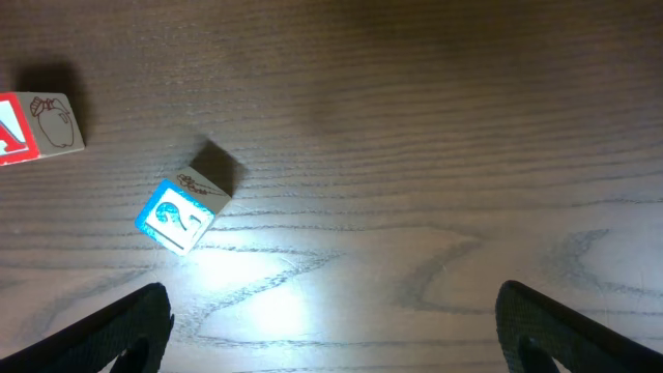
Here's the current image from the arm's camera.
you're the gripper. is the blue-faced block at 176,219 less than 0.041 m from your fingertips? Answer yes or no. no
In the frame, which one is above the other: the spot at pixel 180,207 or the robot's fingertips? the spot at pixel 180,207
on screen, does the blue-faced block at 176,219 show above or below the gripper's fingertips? above
